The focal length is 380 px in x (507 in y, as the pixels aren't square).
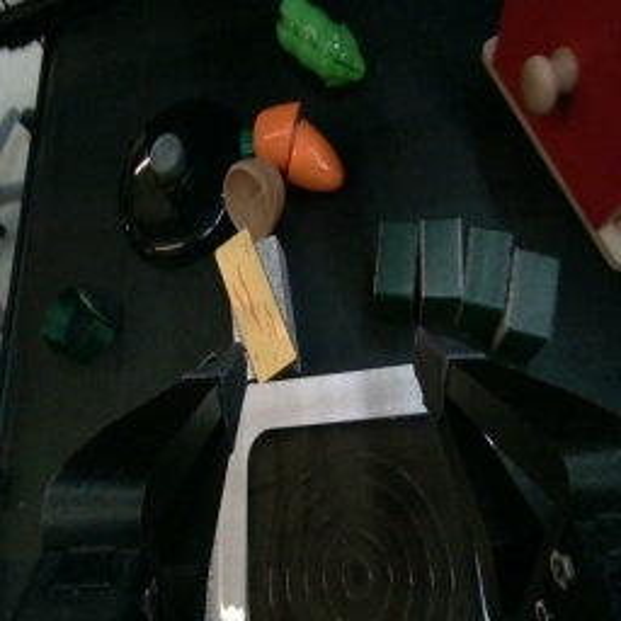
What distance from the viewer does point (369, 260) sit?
285mm

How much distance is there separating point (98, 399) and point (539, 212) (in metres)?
0.348

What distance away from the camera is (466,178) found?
28.7 cm

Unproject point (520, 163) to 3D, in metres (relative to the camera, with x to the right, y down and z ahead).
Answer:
(0.156, -0.082, 0.280)

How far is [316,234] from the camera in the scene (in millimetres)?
304

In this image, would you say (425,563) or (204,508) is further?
(425,563)

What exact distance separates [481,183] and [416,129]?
6.5cm

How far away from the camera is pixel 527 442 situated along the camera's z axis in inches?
3.18

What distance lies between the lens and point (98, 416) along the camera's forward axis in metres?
0.296

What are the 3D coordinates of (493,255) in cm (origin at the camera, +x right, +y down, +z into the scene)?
(11.0, -2.5, 22.6)

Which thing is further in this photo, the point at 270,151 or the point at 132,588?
the point at 270,151

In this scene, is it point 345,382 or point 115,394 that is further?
point 115,394

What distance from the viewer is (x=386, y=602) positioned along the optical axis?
210 mm

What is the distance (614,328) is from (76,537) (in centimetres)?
28.4

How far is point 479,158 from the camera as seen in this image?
0.290 meters

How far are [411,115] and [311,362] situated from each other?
179 millimetres

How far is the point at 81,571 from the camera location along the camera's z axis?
6.8cm

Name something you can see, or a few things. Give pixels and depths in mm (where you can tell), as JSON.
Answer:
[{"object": "kitchen scale", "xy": [328, 403], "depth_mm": 243}, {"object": "wooden knob", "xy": [539, 86]}, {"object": "egg sushi", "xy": [255, 309]}, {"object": "desk", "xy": [122, 61]}]
